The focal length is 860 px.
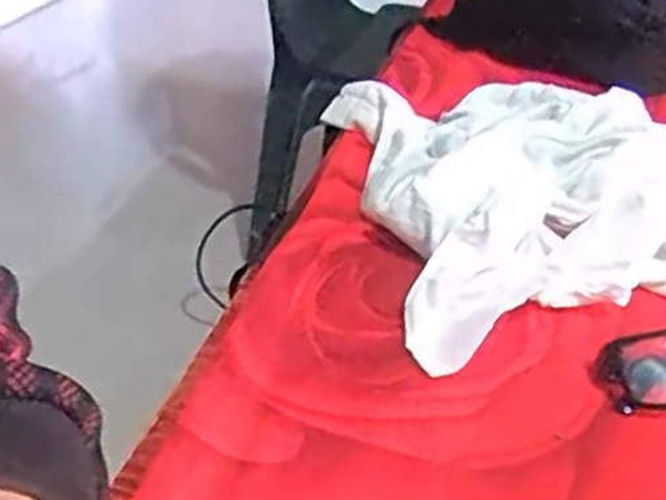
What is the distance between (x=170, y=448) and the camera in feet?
1.14

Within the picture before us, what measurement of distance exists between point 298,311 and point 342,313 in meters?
0.02

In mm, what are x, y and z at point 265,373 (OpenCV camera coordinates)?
(-29, 54, 381)

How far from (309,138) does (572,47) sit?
17.17 inches

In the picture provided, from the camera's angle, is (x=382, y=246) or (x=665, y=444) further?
(x=382, y=246)

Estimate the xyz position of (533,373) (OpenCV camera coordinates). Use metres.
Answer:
(0.093, 0.057, 0.387)

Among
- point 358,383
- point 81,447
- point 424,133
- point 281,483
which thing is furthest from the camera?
point 424,133

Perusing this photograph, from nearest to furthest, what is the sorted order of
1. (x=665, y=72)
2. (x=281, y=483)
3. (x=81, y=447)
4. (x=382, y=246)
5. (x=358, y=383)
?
1. (x=81, y=447)
2. (x=281, y=483)
3. (x=358, y=383)
4. (x=382, y=246)
5. (x=665, y=72)

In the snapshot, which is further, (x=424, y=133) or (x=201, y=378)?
(x=424, y=133)

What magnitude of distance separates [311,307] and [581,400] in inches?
5.37

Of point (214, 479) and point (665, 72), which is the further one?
point (665, 72)

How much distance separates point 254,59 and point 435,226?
2.08 metres

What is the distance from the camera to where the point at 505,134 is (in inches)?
19.54

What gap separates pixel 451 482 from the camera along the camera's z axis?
0.34 meters

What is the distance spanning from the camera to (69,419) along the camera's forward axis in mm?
270

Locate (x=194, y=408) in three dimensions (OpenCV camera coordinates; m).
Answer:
(-0.056, 0.066, 0.364)

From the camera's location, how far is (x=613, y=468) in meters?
0.34

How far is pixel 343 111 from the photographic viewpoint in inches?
22.81

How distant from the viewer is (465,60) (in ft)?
2.21

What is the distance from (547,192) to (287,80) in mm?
737

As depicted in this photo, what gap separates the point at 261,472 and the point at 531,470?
0.354 feet

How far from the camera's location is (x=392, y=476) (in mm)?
335

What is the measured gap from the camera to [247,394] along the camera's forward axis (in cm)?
37.1
